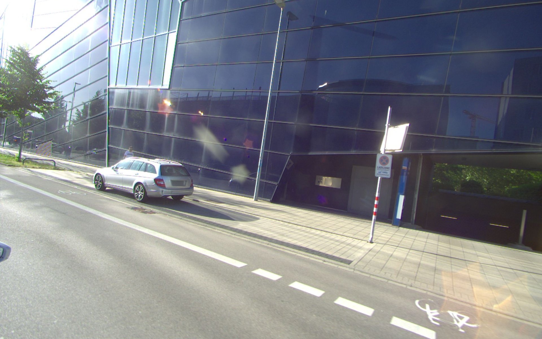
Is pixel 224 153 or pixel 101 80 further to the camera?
pixel 101 80

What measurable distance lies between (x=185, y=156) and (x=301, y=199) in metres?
7.02

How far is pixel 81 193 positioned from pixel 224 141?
6.83 meters

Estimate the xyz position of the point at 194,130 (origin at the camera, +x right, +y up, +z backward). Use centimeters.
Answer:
(-438, 252, -1574)

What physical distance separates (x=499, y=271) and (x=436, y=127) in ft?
16.3

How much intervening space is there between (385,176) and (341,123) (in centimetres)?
430

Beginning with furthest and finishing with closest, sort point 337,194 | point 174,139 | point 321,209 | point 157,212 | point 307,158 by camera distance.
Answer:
point 174,139 → point 307,158 → point 337,194 → point 321,209 → point 157,212

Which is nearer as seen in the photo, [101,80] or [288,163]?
[288,163]

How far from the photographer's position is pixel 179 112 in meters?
16.3

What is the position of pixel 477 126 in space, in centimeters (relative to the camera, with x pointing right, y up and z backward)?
(653, 155, -887)

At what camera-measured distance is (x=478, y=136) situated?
883 centimetres

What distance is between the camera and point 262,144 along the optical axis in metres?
12.7

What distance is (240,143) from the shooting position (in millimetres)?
13901

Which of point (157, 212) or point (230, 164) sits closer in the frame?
point (157, 212)

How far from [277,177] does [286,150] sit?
1.23 metres

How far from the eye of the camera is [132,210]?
8.01m

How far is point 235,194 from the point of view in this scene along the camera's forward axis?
1385cm

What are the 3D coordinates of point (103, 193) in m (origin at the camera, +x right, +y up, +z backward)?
(-6.25, -0.56, -10.31)

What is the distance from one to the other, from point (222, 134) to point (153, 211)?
705cm

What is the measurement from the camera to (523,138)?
828cm

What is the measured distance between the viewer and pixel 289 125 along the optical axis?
40.9 feet

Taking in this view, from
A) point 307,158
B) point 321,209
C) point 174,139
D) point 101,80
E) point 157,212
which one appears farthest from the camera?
point 101,80

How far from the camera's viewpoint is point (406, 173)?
1014cm
